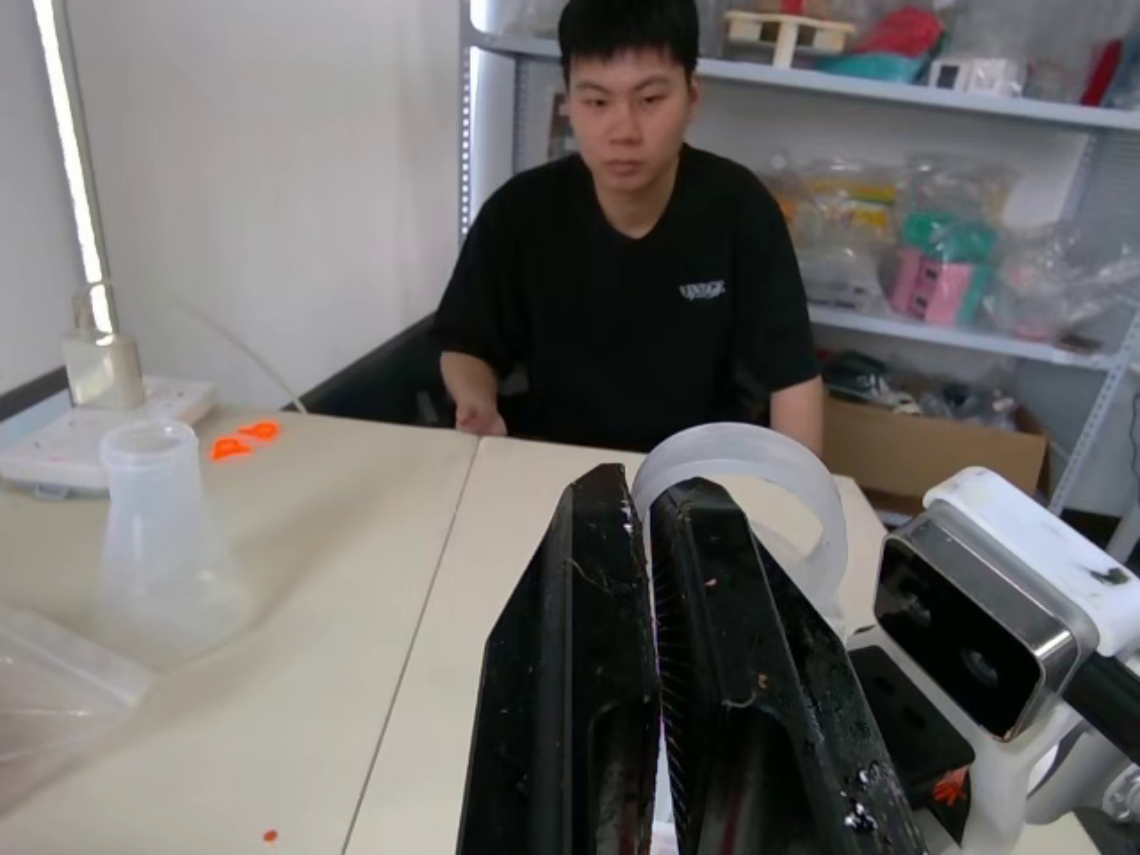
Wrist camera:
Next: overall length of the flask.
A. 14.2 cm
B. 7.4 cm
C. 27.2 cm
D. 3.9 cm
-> A. 14.2 cm
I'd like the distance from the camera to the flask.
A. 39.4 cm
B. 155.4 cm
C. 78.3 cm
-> A. 39.4 cm
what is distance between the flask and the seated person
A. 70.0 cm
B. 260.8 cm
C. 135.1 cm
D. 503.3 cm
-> A. 70.0 cm
